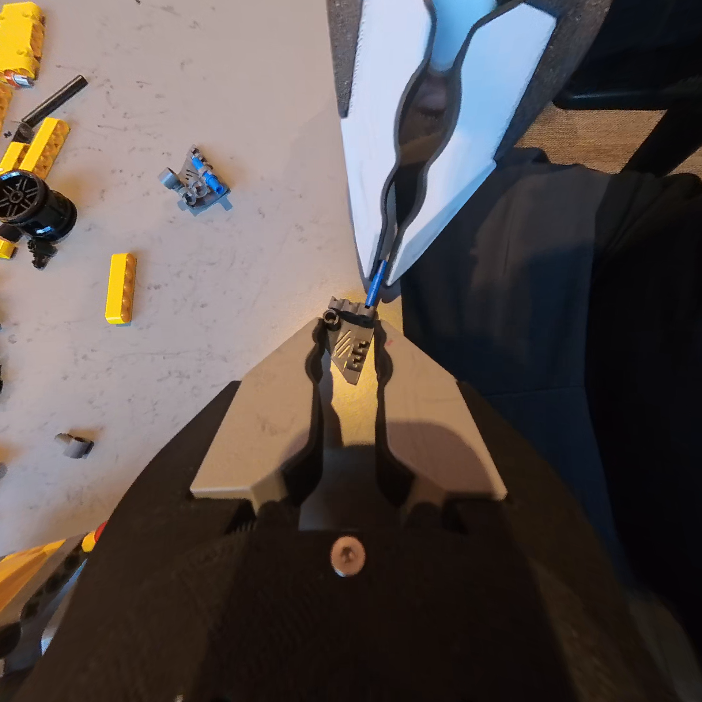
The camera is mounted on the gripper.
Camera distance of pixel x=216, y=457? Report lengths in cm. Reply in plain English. Looking through the camera, pixel x=216, y=457 is about 7.0cm away.
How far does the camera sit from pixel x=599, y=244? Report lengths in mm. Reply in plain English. From where the picture was taken, pixel x=599, y=244 is about 241mm away.
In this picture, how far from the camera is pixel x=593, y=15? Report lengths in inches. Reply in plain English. Pixel x=593, y=15 is at a depth of 3.7in.
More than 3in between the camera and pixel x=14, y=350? yes
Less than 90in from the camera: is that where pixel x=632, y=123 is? yes
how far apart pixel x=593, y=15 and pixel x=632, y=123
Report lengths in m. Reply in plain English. The segment joining pixel x=593, y=15 and pixel x=632, y=123 has a length of 1.360m.
